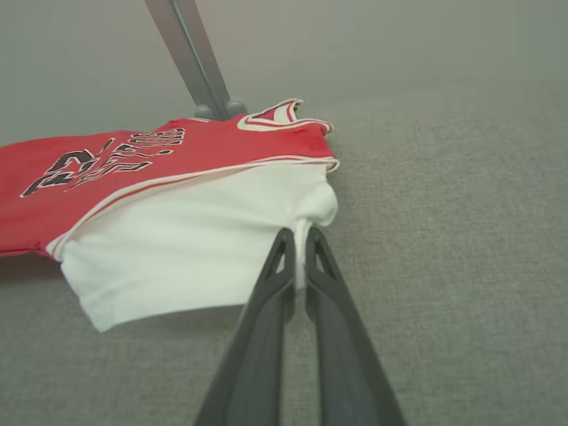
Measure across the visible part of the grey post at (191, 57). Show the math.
Actual size ≈ 7.5 cm
Edges: (175, 65), (212, 49)
Size in the image = √((212 - 175)² + (65 - 49)²) = 40 px
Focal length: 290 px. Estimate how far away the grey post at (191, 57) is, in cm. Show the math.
Distance = focal length · actual size / size in the image = 290 · 7.5 / 40 = 54.4 cm
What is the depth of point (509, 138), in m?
0.22
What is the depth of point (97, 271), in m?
0.14
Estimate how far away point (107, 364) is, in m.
0.16
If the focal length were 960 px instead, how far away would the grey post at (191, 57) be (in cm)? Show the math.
Distance = focal length · actual size / size in the image = 960 · 7.5 / 40 = 180.0 cm
